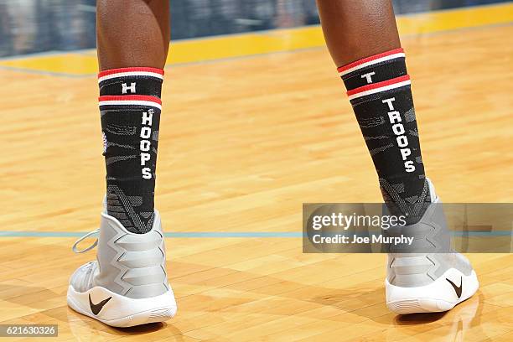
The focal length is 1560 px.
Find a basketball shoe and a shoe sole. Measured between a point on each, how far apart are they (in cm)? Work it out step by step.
Basketball shoe: at (427, 266), depth ≈ 239.6 cm
Shoe sole: at (122, 307), depth ≈ 237.5 cm
Offset in the image plane ≈ 46.9 cm
Depth offset = 239.6 - 237.5 = 2.1 cm
Distance = √(offset in the image plane² + depth offset²) = √(46.9² + 2.1²) = 46.9 cm
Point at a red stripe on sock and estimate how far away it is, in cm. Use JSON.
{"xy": [369, 59], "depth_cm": 239.4}
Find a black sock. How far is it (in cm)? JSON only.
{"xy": [390, 129], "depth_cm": 238.9}
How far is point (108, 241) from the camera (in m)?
2.40
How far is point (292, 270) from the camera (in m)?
2.66
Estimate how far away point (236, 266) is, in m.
2.69
